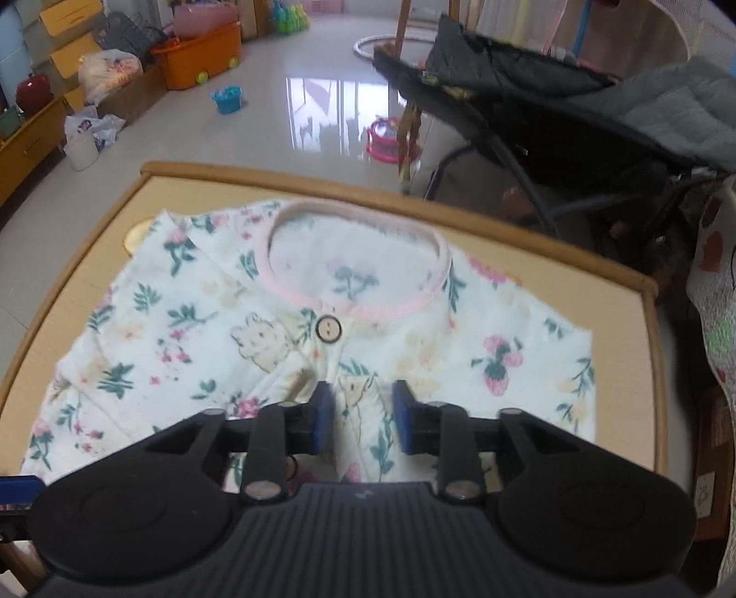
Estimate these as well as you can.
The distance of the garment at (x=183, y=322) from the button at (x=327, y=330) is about 87 mm.
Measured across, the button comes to 16 mm.
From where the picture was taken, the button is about 188 mm away.
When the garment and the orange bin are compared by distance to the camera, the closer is the garment.
